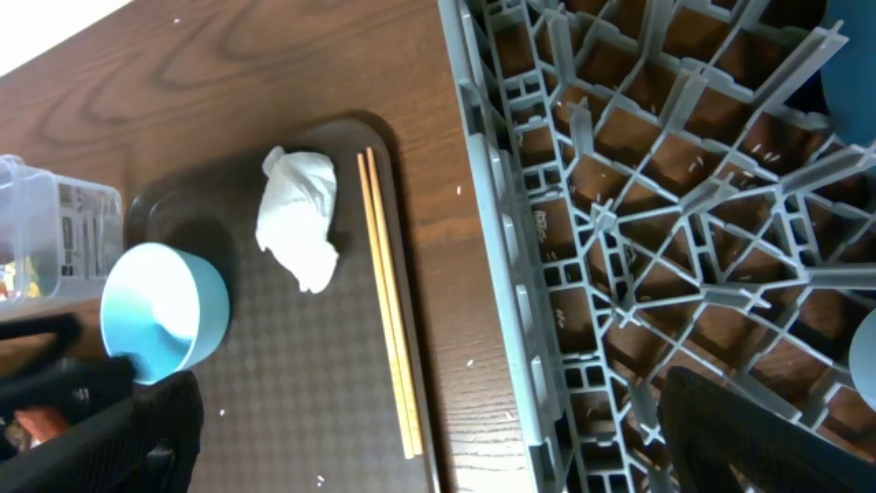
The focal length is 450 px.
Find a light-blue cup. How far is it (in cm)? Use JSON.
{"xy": [166, 310], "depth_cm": 42.6}
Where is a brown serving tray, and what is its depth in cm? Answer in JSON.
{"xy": [275, 367], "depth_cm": 38.3}
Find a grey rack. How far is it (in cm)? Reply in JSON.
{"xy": [512, 103], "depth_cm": 30.9}
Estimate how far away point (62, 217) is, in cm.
40.4
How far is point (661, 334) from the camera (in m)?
0.270
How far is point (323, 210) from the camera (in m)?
0.359
